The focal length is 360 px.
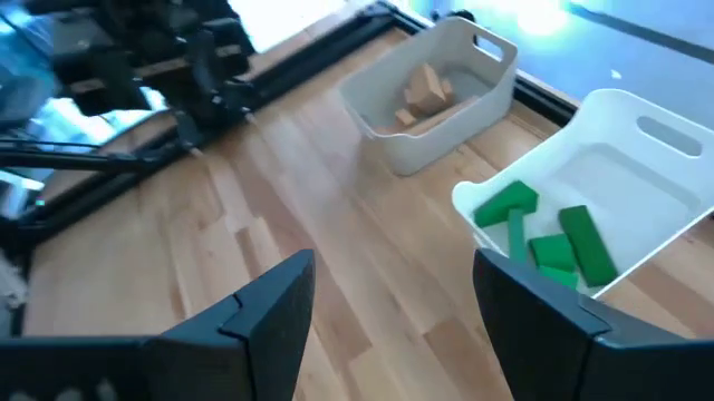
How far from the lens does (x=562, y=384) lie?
0.216 feet

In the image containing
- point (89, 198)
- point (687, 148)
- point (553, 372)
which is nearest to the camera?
point (553, 372)

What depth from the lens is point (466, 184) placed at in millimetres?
330

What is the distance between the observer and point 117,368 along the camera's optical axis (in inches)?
1.42

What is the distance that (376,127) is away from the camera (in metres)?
0.510

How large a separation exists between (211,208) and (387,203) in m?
0.263

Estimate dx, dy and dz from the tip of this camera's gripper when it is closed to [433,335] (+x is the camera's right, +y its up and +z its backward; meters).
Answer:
(0.054, -0.107, -0.228)

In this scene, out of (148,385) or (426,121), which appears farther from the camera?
(426,121)

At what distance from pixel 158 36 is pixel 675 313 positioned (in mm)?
542

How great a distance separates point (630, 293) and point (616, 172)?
0.427 ft

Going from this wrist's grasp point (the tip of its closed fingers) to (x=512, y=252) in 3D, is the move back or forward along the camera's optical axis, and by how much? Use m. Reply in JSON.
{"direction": "forward", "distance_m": 0.230}

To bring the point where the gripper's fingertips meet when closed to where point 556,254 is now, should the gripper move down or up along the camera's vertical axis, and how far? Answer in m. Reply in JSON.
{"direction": "down", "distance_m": 0.029}

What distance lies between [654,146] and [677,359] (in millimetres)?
381

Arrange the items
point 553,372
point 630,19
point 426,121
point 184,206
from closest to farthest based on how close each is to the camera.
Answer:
1. point 553,372
2. point 426,121
3. point 184,206
4. point 630,19

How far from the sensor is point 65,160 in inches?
20.70

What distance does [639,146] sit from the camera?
1.152 feet

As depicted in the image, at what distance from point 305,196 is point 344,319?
0.588 feet

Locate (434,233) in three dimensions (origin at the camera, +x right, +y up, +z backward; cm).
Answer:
(7.7, -3.4, -39.6)

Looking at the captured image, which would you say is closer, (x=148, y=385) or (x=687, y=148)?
(x=148, y=385)

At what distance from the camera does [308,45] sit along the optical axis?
664 mm

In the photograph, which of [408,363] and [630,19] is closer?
[408,363]

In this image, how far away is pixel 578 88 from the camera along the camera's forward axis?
155.2 cm

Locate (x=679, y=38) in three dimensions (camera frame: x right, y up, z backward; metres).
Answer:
(1.363, 0.708, -1.549)

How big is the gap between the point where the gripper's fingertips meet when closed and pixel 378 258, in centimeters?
29.1

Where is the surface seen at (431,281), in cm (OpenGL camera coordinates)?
(6.8, -8.0, -36.7)

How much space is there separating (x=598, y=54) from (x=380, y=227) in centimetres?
175.2

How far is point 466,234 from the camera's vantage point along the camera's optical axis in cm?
38.4
